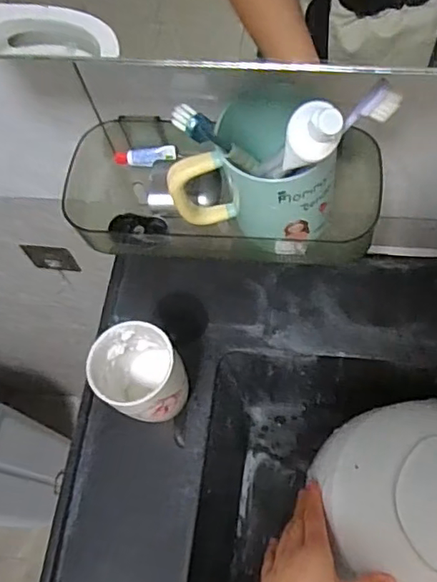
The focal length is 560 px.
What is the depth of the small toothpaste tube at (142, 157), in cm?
48.2
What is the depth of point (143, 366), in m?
0.477
